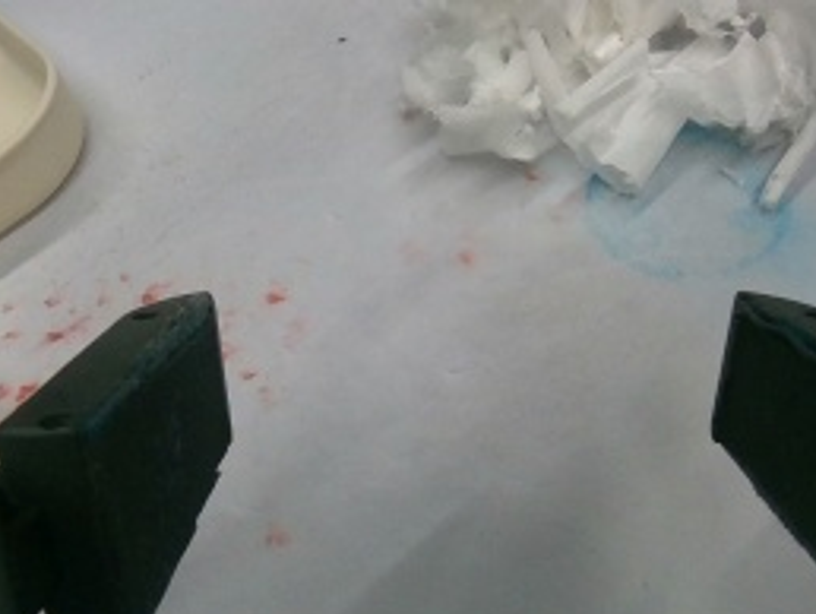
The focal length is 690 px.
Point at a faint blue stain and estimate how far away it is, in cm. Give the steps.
Pixel: (691, 229)
Edges: (600, 241), (760, 182)
Size in the image = √((760 − 600)² + (241 − 182)²) = 171 px
Actual size ≈ 4.0 cm
Depth = focal length × actual size ÷ size in the image = 690 × 4.0 ÷ 171 = 16.1 cm
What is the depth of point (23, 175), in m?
0.18
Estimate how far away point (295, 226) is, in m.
0.17
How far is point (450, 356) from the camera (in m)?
0.15
